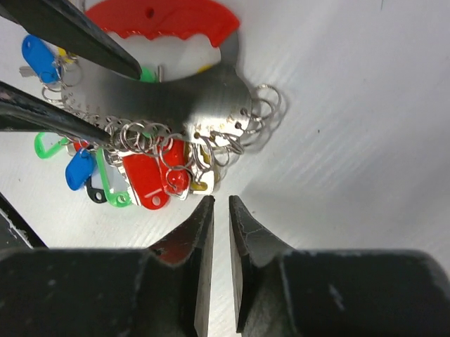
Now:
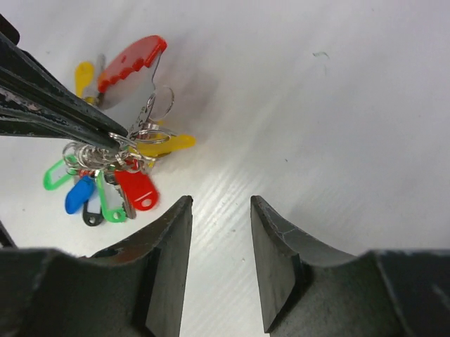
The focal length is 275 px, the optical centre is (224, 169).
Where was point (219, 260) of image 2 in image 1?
hidden
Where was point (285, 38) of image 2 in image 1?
out of view
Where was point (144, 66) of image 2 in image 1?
moved
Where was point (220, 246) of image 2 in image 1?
hidden
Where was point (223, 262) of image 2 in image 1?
hidden
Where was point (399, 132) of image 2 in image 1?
out of view
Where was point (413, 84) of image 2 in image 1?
out of view
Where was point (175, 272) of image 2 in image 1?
on the gripper
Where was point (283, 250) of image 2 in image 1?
on the gripper
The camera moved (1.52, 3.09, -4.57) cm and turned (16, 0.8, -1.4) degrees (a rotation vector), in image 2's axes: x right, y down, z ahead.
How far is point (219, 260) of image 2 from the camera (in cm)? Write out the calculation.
In image 1: hidden, so can't triangulate
Estimated depth: about 19.6 cm
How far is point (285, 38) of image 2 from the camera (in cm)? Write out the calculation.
In image 1: out of view, so can't triangulate
Estimated depth: about 19.6 cm
